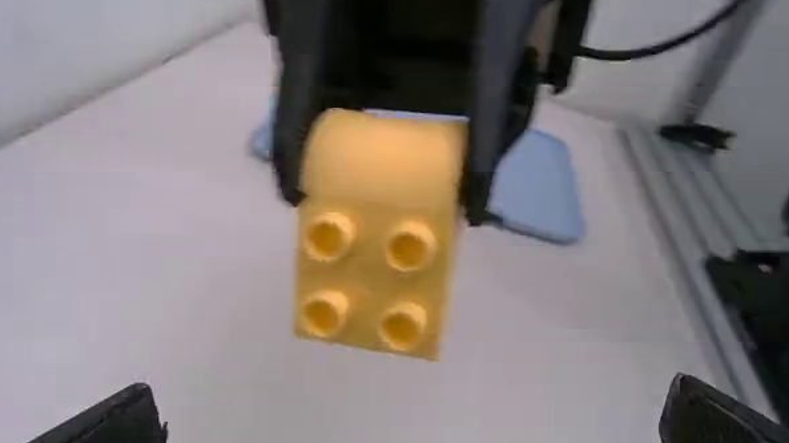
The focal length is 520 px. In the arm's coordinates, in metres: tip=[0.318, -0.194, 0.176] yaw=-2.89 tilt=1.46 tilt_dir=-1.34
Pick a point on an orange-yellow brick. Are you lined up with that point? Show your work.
Orange-yellow brick: pixel (377, 289)
Where the gripper would land if lowered vertically: below the image
Offset right in the image ≈ -0.008 m
Offset up in the image ≈ 0.017 m
Image right, in the arm's axes = (cos(yaw), sin(yaw)) = (cos(-2.89), sin(-2.89)) = (-0.969, -0.249)
Image up, in the arm's axes = (-sin(yaw), cos(yaw)) = (0.249, -0.969)
Move = offset right × image right + offset up × image up = -0.008 × (-0.969, -0.249) + 0.017 × (0.249, -0.969) = (0.012, -0.014) m
Target = tip + move = (0.318, -0.194) + (0.012, -0.014) = (0.330, -0.208) m
Length of the move = √(0.012² + (-0.014)²) = 0.018 m
Lined up (within 0.02 m)? 0.018 < 0.02, so yes
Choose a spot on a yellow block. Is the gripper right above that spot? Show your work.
Yellow block: pixel (377, 174)
Where the gripper would land if lowered vertically: below the image
Offset right in the image ≈ -0.012 m
Offset up in the image ≈ 0.027 m
Image right, in the arm's axes = (cos(yaw), sin(yaw)) = (cos(-2.89), sin(-2.89)) = (-0.969, -0.249)
Image up, in the arm's axes = (-sin(yaw), cos(yaw)) = (0.249, -0.969)
Move = offset right × image right + offset up × image up = -0.012 × (-0.969, -0.249) + 0.027 × (0.249, -0.969) = (0.018, -0.023) m
Target = tip + move = (0.318, -0.194) + (0.018, -0.023) = (0.336, -0.217) m
Length of the move = √(0.018² + (-0.023)²) = 0.029 m
Lined up (within 0.02 m)? 0.029 ≥ 0.02, so no
